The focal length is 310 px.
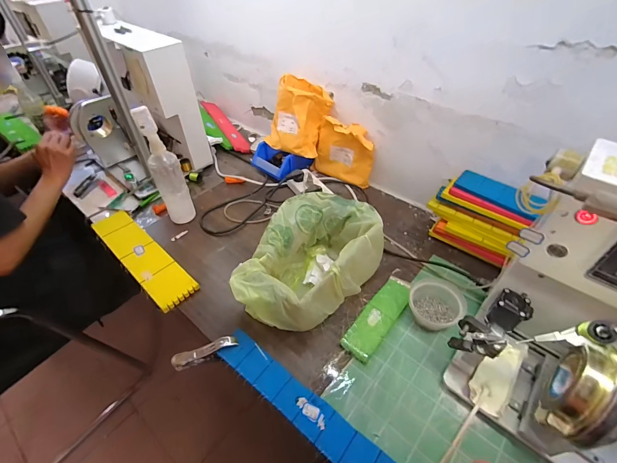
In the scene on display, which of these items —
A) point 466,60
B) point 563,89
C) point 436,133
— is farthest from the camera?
point 436,133

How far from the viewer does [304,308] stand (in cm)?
50.6

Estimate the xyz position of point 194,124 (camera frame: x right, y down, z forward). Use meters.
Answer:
(-0.311, -0.290, 0.828)

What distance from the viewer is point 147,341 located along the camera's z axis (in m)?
1.14

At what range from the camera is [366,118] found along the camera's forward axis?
767 millimetres

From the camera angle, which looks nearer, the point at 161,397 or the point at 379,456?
the point at 379,456

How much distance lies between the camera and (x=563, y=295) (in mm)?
457

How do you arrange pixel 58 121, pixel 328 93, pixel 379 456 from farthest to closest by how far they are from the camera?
pixel 58 121 > pixel 328 93 > pixel 379 456

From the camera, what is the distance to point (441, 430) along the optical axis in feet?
1.50

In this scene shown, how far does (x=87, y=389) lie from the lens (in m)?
1.21

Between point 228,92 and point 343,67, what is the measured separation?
506 mm

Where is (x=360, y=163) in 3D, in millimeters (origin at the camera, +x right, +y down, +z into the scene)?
(138, -181, 813)

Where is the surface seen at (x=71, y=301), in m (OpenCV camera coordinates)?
(-0.653, 0.193, 0.841)

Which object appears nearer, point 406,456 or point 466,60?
point 406,456

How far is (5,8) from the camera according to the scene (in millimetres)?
1016

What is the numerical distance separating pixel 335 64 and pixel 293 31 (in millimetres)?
146

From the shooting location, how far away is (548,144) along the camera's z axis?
0.53 m

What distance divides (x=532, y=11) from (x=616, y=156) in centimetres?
32.2

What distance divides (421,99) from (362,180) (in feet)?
0.82

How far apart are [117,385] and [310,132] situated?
1.25m

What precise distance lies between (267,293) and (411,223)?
0.42 m

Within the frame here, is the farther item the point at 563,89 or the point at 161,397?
the point at 161,397

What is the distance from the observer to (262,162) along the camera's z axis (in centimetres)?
88.5
